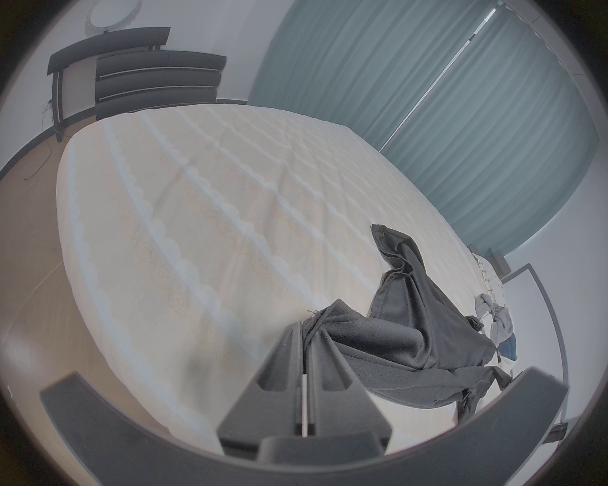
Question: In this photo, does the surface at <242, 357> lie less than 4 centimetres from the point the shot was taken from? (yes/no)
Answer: no

